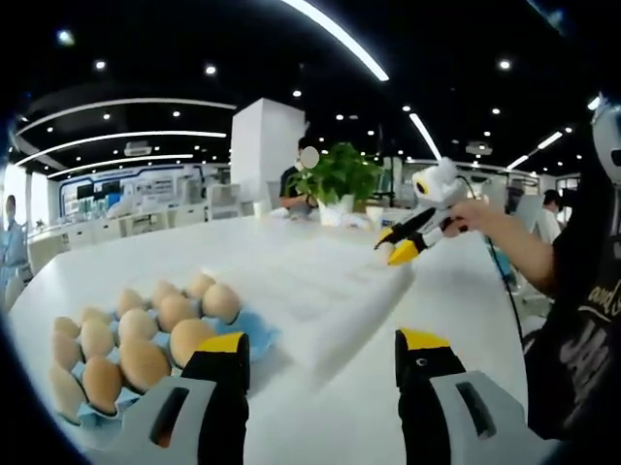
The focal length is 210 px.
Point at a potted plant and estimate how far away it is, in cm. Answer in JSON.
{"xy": [342, 181], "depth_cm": 71.7}
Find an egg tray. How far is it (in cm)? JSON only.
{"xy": [262, 333], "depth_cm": 16.1}
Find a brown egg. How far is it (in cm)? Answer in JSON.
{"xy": [188, 333], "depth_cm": 11.0}
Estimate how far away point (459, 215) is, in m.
0.296
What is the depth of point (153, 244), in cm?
53.4
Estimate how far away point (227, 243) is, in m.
0.567
